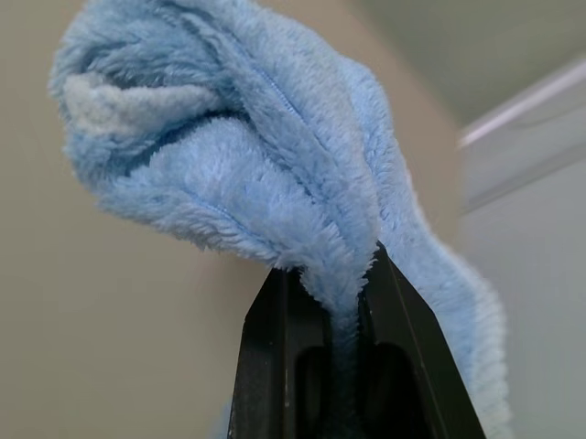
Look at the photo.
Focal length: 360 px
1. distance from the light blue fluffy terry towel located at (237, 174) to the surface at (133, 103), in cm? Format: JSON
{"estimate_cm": 2.2}
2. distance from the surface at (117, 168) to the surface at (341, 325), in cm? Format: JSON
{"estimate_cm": 4.9}
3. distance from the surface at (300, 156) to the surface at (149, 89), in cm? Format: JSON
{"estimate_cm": 3.0}
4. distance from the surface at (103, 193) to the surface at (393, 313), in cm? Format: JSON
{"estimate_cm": 5.5}
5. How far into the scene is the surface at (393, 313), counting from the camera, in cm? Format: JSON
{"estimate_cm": 6.3}
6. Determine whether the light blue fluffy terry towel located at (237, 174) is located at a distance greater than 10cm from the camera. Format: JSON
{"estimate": false}
